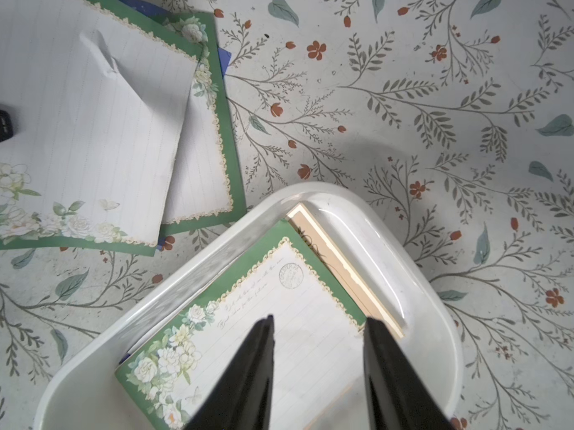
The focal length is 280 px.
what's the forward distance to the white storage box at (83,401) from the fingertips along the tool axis 0.039 metres in the pointing direction.
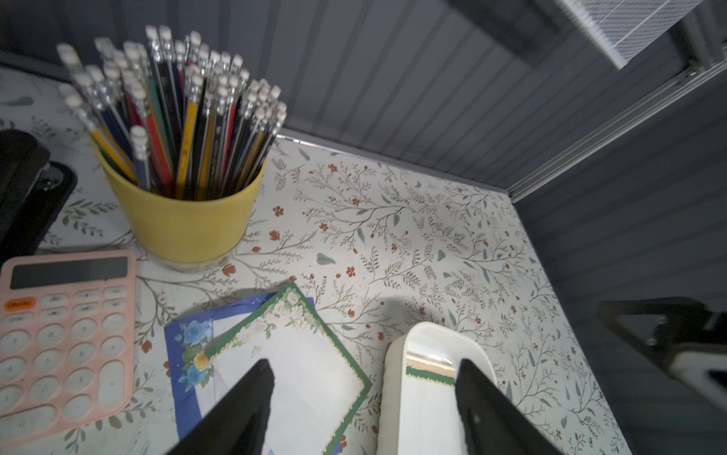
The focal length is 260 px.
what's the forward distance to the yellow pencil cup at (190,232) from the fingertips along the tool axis 0.122 metres in the pointing direction.
